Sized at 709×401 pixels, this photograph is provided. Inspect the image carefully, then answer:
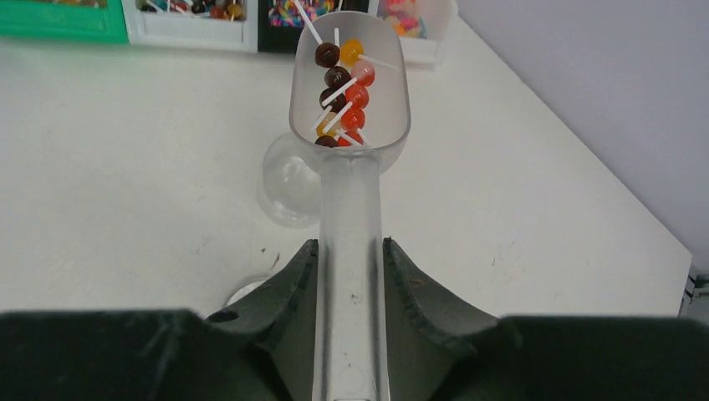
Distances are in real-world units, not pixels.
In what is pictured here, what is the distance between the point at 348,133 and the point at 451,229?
292 millimetres

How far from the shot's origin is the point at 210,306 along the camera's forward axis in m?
0.32

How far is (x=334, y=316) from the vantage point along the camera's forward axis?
0.12 metres

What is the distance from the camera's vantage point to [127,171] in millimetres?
332

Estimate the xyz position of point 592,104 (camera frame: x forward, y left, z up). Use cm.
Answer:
(52.1, -34.6, 14.4)

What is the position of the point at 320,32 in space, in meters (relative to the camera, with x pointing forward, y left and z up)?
(0.202, 0.019, 0.096)

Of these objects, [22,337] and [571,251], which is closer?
[22,337]

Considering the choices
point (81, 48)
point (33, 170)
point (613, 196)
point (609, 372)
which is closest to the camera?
point (609, 372)

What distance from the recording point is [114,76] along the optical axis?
1.159 feet

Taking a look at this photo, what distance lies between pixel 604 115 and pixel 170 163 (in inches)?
22.71

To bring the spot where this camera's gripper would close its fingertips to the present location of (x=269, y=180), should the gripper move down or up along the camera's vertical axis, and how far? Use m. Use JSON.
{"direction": "up", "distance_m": 0.042}

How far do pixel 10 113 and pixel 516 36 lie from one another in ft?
1.97

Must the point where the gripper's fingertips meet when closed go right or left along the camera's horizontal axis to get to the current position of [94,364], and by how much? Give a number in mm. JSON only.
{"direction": "left", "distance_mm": 21}

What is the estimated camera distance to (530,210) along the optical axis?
0.48 m

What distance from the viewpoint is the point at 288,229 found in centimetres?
36.8

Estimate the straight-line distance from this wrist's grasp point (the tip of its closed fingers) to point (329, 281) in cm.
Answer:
2.6

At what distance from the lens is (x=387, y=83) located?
0.19m

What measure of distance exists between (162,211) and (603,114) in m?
0.59

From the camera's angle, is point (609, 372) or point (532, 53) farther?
point (532, 53)

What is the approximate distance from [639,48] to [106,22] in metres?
0.59

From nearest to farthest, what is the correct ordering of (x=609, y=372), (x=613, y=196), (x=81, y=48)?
(x=609, y=372) → (x=81, y=48) → (x=613, y=196)

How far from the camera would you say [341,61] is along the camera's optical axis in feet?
0.65

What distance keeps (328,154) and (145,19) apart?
300 mm

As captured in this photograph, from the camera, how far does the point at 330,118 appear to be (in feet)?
0.58

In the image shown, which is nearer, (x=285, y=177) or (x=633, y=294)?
(x=285, y=177)

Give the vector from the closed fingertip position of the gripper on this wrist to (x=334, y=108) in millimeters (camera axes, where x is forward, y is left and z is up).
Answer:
(31, 9, 66)

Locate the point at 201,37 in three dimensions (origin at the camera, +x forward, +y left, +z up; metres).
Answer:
(0.359, 0.155, 0.167)
